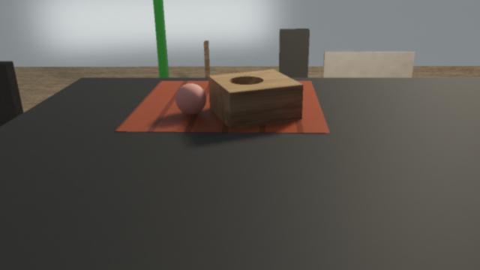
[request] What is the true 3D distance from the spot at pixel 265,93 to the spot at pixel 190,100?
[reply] 10.4cm.
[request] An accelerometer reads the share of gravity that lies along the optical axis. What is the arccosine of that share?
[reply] 69°.
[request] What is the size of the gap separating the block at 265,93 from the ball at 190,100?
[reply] 1.0cm.
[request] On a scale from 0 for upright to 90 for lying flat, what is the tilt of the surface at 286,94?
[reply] 0°.
